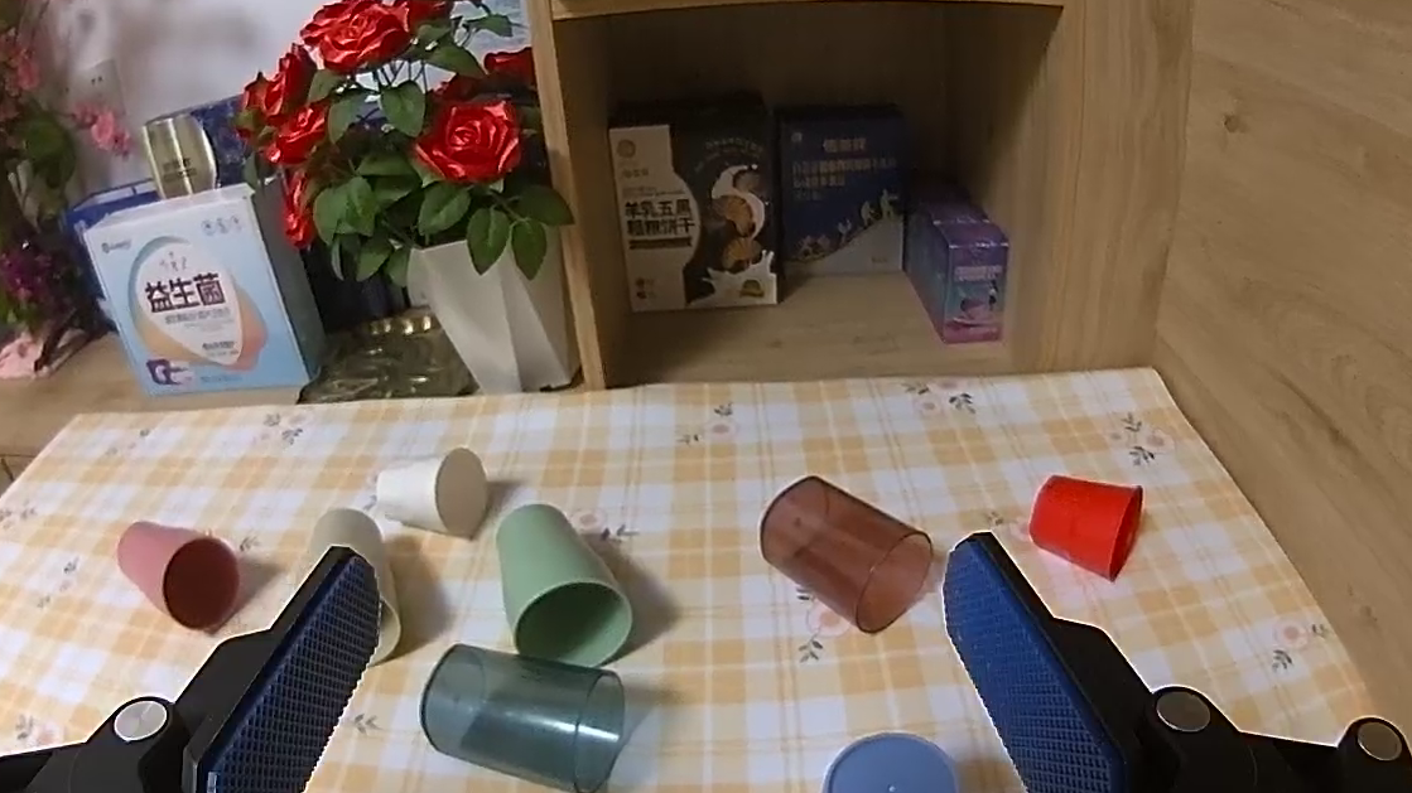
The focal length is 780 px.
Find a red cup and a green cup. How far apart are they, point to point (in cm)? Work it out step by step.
Red cup: at (1084, 525), depth ≈ 43.8 cm
Green cup: at (587, 627), depth ≈ 46.2 cm
Offset across the image ≈ 32.4 cm
Depth offset = 46.2 - 43.8 = 2.4 cm
Straight-line distance = √(offset across the image² + depth offset²) = √(32.4² + 2.4²) = 32.5 cm
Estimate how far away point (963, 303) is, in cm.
75.6
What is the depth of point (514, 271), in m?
0.68
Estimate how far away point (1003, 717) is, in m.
0.09
